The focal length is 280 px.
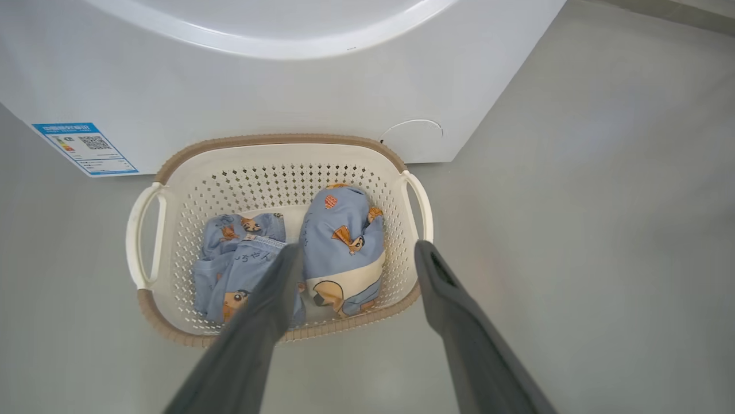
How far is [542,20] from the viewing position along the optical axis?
28.5 centimetres

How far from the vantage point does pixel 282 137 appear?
1.170 ft

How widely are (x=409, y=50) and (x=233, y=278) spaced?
0.31 metres

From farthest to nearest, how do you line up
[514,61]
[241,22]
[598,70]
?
[598,70] → [514,61] → [241,22]

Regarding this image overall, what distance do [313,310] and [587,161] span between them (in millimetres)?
667

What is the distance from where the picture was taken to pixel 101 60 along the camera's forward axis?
0.24 meters

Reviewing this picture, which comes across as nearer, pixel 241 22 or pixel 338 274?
pixel 241 22

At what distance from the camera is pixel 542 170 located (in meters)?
0.59

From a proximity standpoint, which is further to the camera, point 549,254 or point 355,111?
point 549,254

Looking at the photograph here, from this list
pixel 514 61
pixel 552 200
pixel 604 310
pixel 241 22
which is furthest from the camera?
pixel 552 200

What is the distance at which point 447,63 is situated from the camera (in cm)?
31.9

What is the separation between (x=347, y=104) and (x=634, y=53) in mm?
1232

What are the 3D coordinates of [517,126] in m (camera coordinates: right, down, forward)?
(0.343, -0.171, 0.641)

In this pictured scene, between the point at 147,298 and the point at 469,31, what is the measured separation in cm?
39.4

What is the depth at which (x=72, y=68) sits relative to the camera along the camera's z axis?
24.2 centimetres

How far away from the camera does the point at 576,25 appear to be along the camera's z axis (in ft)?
3.21

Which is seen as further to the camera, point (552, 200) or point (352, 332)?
point (552, 200)

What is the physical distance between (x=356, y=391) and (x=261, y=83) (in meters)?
0.38

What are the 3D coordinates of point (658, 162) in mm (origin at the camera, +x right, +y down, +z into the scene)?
(733, -101, 682)

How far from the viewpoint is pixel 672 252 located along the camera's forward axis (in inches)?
21.69

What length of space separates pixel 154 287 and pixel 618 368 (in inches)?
25.03

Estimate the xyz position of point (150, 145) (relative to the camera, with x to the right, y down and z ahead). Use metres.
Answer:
(-0.272, -0.072, 0.349)

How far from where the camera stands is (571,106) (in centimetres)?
72.1
